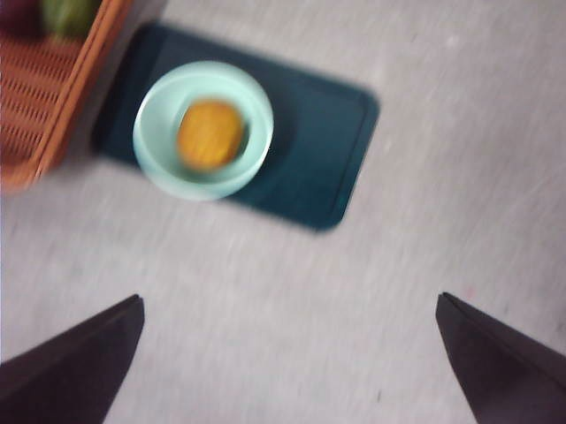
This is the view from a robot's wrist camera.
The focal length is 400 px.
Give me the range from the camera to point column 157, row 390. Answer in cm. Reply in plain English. Point column 157, row 390 sits about 38 centimetres away.
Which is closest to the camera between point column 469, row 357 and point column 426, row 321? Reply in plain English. The nearer one is point column 469, row 357.
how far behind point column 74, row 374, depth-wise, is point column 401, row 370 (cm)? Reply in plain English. 29 centimetres farther.
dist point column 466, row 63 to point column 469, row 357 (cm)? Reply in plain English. I'd say 40 centimetres.
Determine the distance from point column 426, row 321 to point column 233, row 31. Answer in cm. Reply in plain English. 36 centimetres or so.
